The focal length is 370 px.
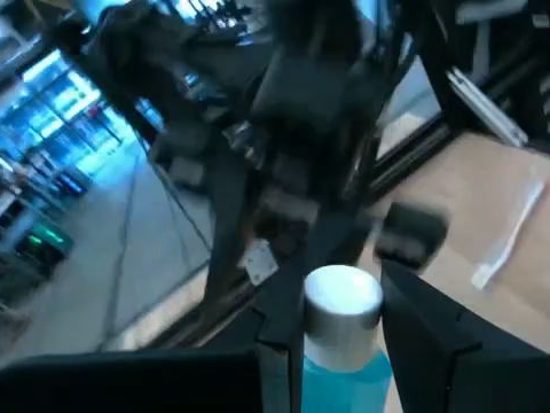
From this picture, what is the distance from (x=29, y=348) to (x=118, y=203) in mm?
1856

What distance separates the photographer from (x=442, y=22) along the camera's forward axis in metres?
0.52

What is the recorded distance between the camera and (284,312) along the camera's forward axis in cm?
7.3

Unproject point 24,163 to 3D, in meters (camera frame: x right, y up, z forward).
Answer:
(-2.989, 0.515, 4.731)

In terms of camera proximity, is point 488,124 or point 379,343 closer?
point 379,343

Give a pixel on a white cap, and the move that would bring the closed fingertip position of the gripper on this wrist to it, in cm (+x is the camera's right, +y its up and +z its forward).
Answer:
(342, 333), offset (-0.5, -1.0, -2.0)

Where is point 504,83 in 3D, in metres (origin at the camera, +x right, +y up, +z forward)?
(0.388, 0.209, 0.590)

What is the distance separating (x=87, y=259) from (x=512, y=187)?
13.221 ft

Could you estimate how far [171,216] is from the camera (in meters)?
3.40

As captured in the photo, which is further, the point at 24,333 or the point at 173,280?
the point at 24,333

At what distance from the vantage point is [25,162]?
4.74m

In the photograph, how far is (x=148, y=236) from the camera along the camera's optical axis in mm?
3345

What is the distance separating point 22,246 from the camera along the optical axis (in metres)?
4.09

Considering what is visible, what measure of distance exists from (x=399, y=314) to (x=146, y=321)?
0.74 m

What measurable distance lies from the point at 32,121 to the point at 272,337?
5646 millimetres

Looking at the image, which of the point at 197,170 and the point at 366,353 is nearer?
the point at 366,353

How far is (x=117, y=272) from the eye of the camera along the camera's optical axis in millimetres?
3183

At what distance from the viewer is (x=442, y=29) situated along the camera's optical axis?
1.708ft
